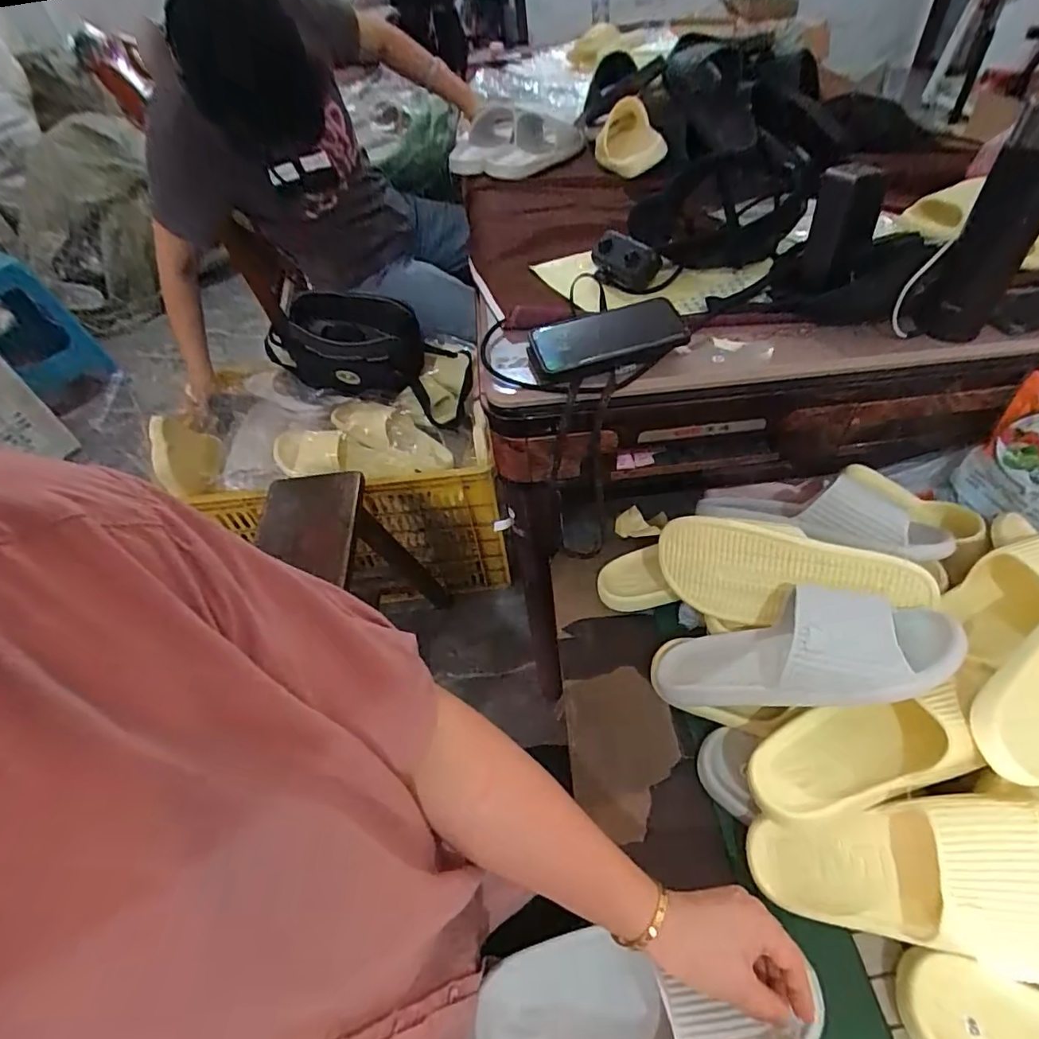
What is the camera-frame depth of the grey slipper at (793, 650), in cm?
50.6
